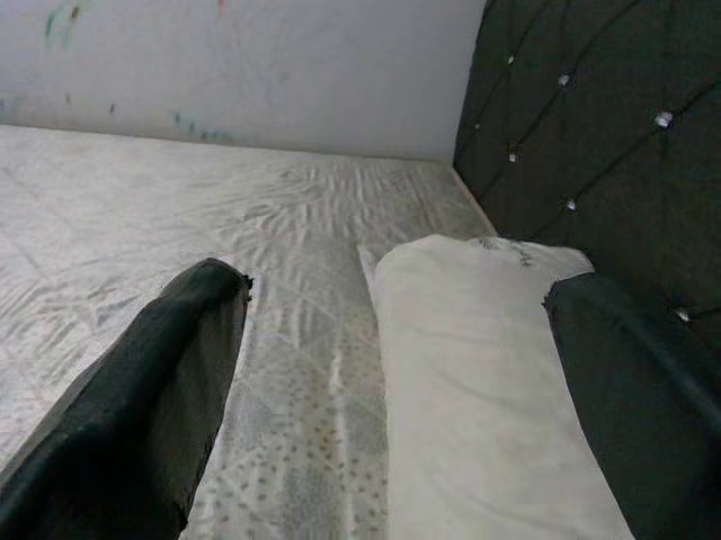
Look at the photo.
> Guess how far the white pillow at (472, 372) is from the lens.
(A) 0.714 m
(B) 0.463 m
B
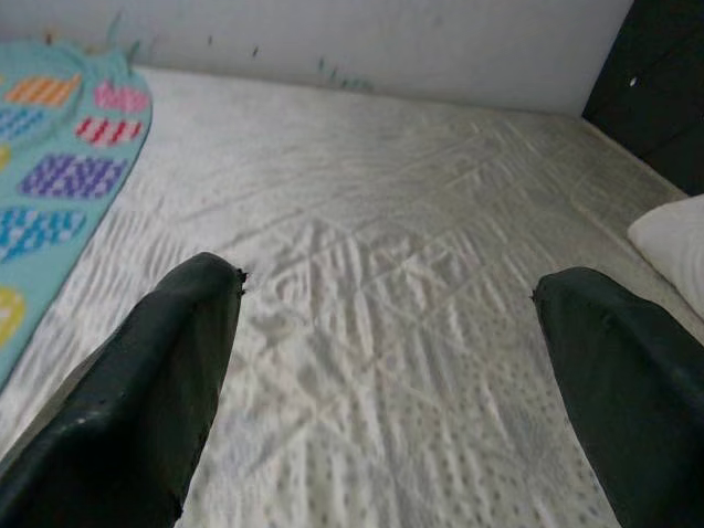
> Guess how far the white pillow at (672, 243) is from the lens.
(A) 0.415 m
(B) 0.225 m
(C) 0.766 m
C
